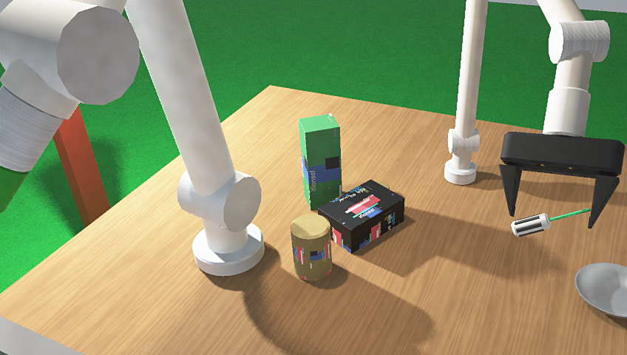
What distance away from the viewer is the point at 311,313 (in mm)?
1019

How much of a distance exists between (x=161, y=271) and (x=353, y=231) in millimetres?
389

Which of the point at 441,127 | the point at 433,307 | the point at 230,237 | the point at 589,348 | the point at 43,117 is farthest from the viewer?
the point at 441,127

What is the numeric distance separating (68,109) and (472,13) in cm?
79.6

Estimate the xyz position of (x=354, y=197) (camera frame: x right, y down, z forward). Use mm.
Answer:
(86, 43, 1200)

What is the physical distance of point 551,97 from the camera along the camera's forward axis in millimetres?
756

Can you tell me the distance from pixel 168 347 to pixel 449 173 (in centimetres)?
72.8

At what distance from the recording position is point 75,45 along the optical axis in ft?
1.964

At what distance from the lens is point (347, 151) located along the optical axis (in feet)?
4.853

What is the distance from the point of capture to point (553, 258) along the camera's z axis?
1103mm

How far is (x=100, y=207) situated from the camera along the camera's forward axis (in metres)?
2.187

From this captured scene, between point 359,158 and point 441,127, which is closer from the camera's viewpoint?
point 359,158

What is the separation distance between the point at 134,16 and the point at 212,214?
1.241 ft

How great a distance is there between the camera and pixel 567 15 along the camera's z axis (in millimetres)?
772

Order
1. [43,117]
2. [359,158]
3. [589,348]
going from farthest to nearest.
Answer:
[359,158]
[589,348]
[43,117]

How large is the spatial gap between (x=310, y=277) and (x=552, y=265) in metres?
0.462

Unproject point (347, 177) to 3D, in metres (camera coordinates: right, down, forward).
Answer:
(0.083, 0.001, 1.378)

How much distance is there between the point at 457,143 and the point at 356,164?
0.876 ft

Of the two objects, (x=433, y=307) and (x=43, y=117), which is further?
(x=433, y=307)

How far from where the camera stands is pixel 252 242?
3.733 ft

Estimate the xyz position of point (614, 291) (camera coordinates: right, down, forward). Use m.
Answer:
(0.538, 0.203, 1.018)

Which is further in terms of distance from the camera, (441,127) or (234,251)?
(441,127)

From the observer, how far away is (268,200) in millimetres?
1316
